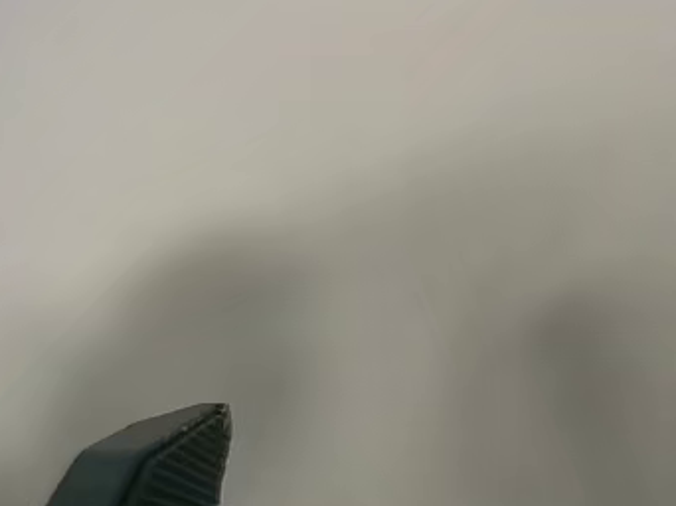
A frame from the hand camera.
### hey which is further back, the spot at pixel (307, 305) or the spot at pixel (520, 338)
spot at pixel (307, 305)

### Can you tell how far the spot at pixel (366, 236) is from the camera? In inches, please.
5.6

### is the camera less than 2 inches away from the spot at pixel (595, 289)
No

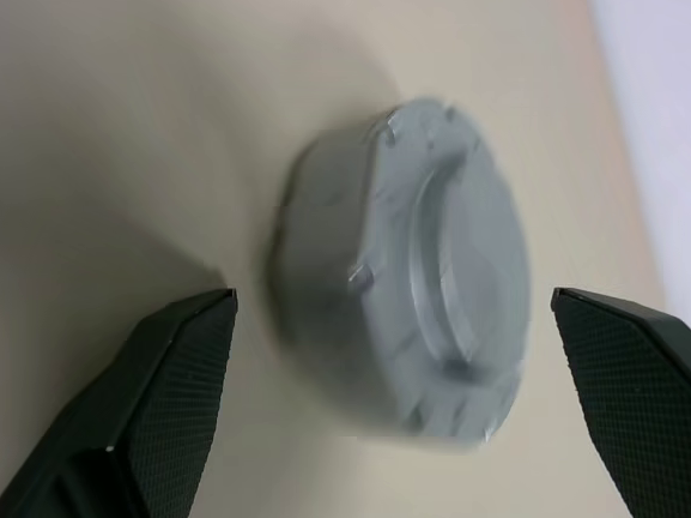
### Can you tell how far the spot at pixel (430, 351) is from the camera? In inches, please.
4.0

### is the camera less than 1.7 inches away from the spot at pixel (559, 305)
No

